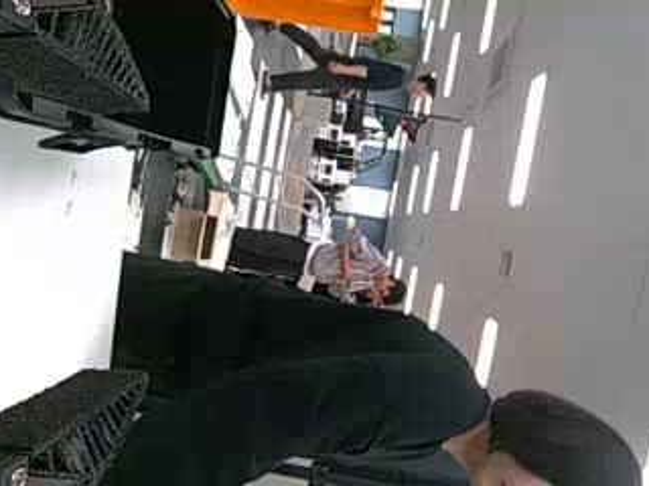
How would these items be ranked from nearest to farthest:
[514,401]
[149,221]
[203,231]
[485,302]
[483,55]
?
1. [514,401]
2. [149,221]
3. [203,231]
4. [485,302]
5. [483,55]

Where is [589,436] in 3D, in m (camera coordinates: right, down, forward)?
(0.405, 0.297, 0.681)

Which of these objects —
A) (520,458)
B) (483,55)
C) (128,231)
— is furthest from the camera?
(483,55)

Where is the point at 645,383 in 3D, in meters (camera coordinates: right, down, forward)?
(1.632, 0.718, 2.265)

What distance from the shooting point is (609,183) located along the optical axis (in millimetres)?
2922

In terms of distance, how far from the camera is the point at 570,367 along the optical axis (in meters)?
2.960

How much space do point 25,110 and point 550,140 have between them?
435.6cm

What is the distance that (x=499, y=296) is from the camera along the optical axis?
4.454 m

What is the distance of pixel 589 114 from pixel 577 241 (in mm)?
1005

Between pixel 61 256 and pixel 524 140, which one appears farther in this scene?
pixel 524 140

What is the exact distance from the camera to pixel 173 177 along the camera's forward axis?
265.0 cm

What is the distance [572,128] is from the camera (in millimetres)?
3571

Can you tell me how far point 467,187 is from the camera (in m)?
6.455

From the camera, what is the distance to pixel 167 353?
846 millimetres

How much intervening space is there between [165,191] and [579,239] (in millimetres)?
2827

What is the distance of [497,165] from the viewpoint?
207.00 inches

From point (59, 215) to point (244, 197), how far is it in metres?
4.142

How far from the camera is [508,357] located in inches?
155.96

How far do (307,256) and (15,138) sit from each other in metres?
3.327

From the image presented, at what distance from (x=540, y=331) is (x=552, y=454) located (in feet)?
10.265

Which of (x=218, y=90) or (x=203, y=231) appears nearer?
(x=218, y=90)

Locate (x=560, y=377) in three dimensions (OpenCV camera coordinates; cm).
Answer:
(162.7, 93.2, 306.5)

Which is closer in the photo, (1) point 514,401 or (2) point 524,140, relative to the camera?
(1) point 514,401
